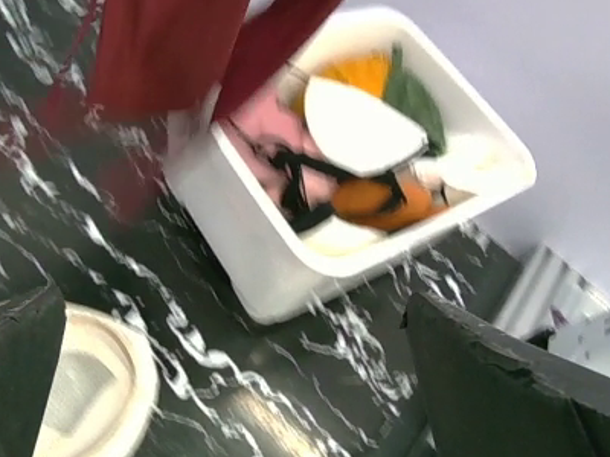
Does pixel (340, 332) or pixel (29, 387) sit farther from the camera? pixel (340, 332)
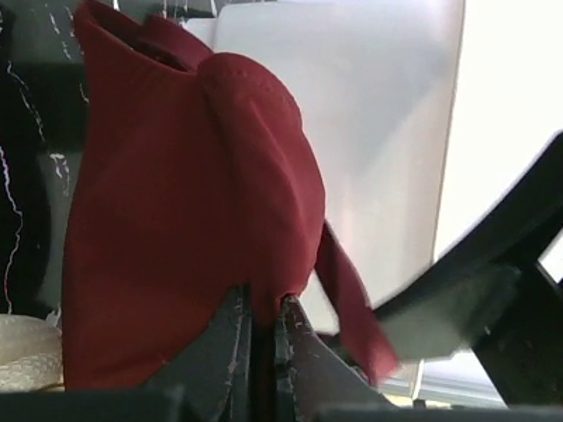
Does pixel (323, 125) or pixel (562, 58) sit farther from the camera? pixel (562, 58)
